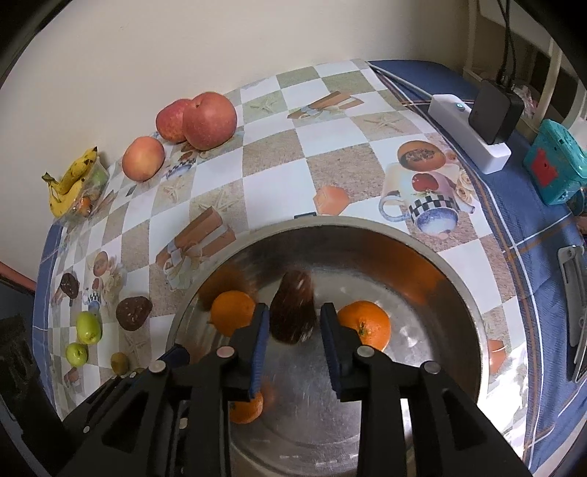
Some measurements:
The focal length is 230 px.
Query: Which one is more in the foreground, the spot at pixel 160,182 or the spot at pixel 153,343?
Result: The spot at pixel 153,343.
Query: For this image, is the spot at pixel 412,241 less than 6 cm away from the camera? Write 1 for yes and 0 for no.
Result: 0
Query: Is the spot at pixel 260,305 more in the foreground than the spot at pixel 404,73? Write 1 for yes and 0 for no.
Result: 1
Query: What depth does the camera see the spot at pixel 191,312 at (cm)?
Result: Approx. 16.1 cm.
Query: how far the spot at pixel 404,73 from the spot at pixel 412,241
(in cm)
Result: Approx. 33.8 cm.
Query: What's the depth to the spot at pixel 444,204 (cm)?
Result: Approx. 16.5 cm.
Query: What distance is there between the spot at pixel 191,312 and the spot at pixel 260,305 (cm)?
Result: Approx. 7.8 cm.
